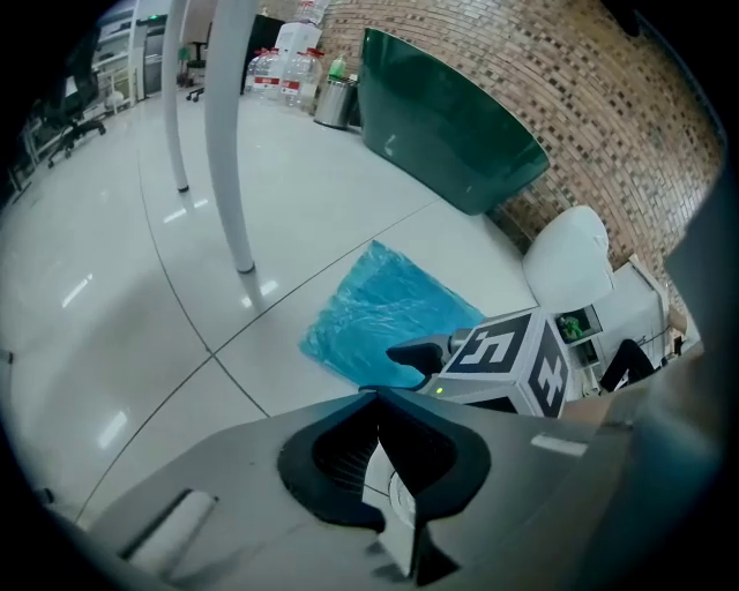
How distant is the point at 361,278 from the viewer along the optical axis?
0.339 meters

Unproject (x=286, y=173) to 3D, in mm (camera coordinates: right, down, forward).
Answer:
(-258, -373, 427)

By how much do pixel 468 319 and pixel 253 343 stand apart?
1.493ft

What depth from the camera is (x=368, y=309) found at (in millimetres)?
310

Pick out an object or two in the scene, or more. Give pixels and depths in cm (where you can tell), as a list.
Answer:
- dark green curved counter (450,117)
- bag (387,313): 31.9 cm
- white rounded seat (568,260)

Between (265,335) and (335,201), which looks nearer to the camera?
(265,335)

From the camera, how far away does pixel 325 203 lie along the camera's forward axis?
41.8cm

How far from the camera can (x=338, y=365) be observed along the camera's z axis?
24.8 centimetres

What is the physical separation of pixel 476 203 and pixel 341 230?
77.7 centimetres

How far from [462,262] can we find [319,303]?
19.62 inches

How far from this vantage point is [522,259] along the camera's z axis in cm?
100.2

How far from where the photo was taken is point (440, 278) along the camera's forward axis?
456 millimetres

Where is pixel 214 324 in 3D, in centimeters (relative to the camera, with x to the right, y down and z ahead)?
(-23.0, 4.0, 20.0)

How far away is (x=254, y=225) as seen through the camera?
0.303 meters

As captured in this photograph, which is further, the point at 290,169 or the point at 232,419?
the point at 290,169

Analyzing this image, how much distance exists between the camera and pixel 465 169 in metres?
0.622

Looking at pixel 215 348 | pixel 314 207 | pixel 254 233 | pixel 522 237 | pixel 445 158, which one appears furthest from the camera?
pixel 522 237

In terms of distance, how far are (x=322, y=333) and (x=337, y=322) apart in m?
0.030
